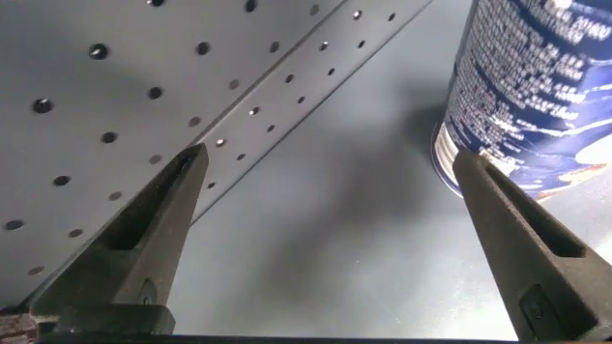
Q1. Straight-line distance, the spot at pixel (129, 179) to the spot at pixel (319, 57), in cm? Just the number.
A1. 11.9

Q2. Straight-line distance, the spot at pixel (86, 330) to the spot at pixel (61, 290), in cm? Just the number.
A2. 1.4

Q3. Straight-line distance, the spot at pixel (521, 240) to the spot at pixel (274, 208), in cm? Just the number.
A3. 14.1

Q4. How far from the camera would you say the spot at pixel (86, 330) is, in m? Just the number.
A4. 0.061

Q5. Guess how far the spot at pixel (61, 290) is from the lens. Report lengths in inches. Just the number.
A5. 2.7

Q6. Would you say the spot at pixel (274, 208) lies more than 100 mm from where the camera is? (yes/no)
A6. Yes

